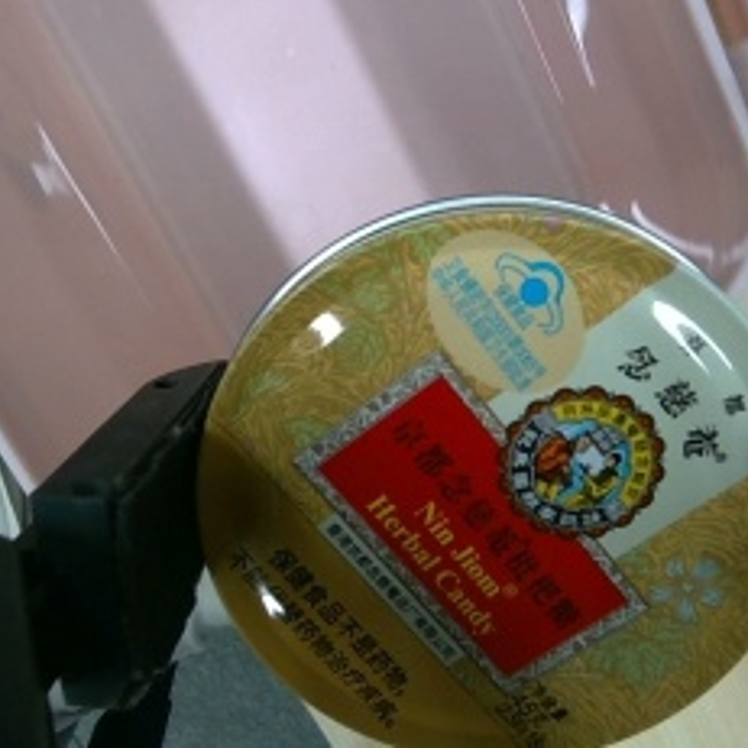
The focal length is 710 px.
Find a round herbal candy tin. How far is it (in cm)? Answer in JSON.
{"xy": [503, 477], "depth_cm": 6.9}
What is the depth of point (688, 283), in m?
0.065
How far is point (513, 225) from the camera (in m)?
0.065
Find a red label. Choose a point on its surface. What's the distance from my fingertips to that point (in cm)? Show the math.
Where the fingertips would meet: pixel (475, 399), depth ≈ 11.2 cm
Red label: pixel (519, 581), depth ≈ 7.2 cm
Forward = object depth − fingertip depth = 7.2 − 11.2 = -4.0 cm
Right of the fingertips ≈ 0.1 cm
Down from the fingertips ≈ 1.6 cm
Straight-line distance = √(forward² + right² + down²) = √((-4.0)² + 0.1² + 1.6²) = 4.3 cm
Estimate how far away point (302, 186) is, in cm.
25.0
